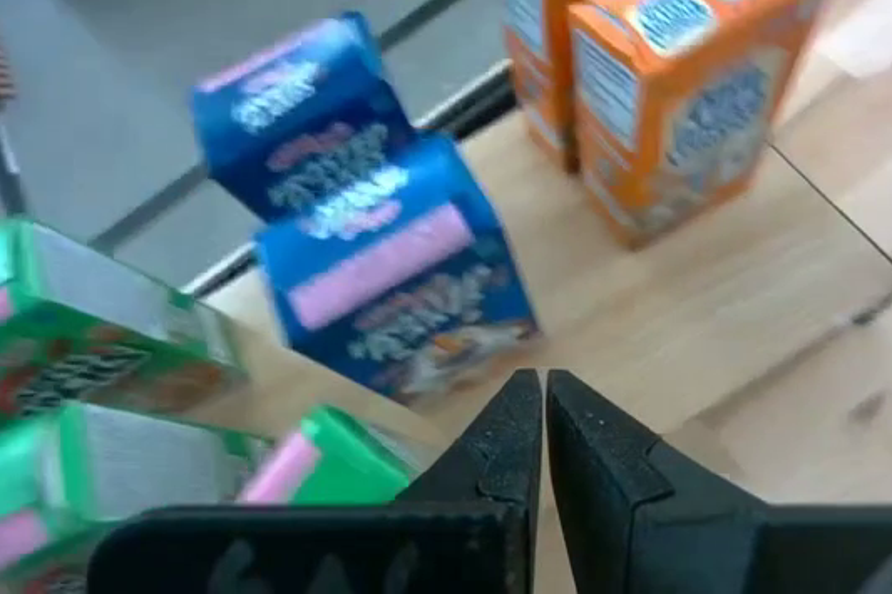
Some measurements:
The pink strip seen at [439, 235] is the target. Which way does the green cereal box seen at [74, 332] have to move in the image to reach it, right or left?
A: right
B: left
-> A
Given that the pink strip won't move, must the orange cereal box seen at [683, 52] go left or right to reach it?
A: left
B: right
-> A
In the camera view, which way is the orange cereal box seen at [683, 52] from the blue box seen at [300, 117]: left or right?
A: right
B: left
-> A
Does the pink strip have a width larger than 3 centimetres?
A: No
B: Yes
-> A
Using the blue box seen at [300, 117] as the anchor, which vertical direction in the image is the green cereal box seen at [74, 332]? Choose up or down.
A: down
B: up
-> A
Ignoring left and right, is the green cereal box seen at [74, 332] up or down from the orange cereal box seen at [683, 52] in the picture?
A: up
B: down
-> B
